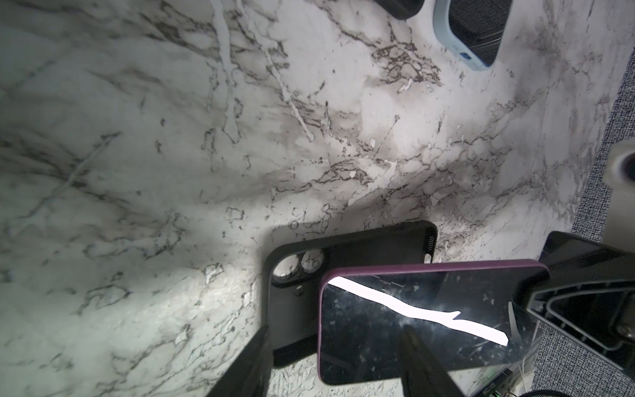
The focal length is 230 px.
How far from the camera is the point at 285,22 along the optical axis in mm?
111

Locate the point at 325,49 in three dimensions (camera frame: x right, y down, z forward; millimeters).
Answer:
(5, -72, 123)

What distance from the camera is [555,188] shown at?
35.2 centimetres

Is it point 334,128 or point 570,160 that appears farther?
point 570,160

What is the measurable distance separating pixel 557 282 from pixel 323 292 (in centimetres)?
14.7

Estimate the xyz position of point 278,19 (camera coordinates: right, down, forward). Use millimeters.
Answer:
(-17, -76, 110)

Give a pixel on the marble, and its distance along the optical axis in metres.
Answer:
(345, 201), 0.149 metres

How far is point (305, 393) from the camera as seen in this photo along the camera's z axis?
16.6 cm

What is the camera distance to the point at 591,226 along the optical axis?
482 mm

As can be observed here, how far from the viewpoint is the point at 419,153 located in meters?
0.175

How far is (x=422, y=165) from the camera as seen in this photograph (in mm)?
179

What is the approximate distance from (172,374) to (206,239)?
0.218ft

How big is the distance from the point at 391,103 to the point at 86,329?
185mm

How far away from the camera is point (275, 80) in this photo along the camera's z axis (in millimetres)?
114

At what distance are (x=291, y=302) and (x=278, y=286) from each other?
0.014 meters

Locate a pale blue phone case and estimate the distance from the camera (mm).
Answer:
(441, 40), 160 mm

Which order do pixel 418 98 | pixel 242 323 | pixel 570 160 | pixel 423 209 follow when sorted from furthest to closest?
pixel 570 160, pixel 423 209, pixel 418 98, pixel 242 323

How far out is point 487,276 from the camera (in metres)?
0.133

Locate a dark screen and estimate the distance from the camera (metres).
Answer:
[423,318], 0.135 metres
